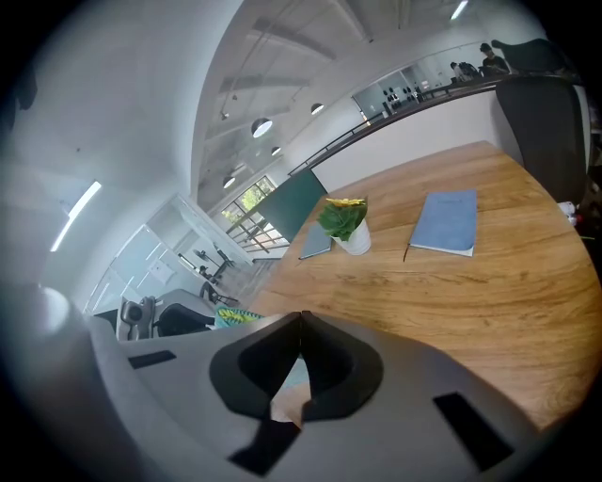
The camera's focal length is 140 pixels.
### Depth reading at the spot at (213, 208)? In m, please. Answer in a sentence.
From the lens, the spot at (213, 208) is about 4.18 metres away.

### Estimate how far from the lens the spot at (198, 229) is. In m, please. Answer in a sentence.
From where the picture was taken, the spot at (198, 229) is about 3.24 metres away.

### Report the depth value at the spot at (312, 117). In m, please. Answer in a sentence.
Relative to the camera, the spot at (312, 117) sits at a depth of 4.09 metres.

